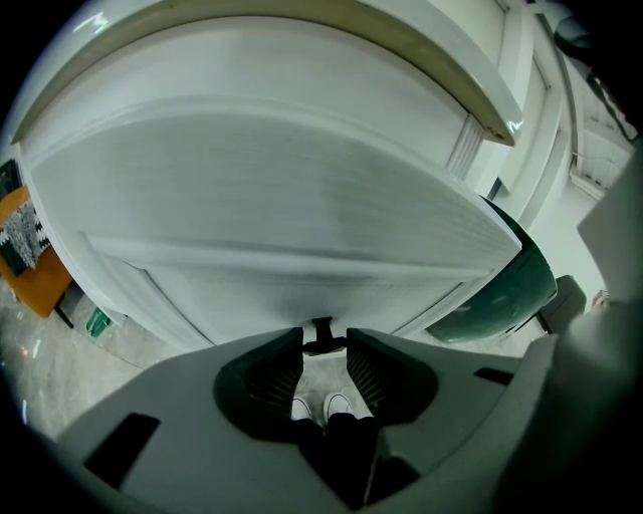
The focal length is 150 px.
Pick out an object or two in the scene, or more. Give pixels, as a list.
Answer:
- small dark handle (322, 330)
- white drawer (302, 190)

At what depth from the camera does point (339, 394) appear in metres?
0.385

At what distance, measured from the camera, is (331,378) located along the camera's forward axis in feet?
1.362

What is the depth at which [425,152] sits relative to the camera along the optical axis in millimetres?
135

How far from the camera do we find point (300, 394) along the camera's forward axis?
1.207 ft

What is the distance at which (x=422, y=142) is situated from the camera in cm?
12.4

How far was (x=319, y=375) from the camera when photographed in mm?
416

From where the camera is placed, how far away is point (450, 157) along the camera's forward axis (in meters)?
0.135
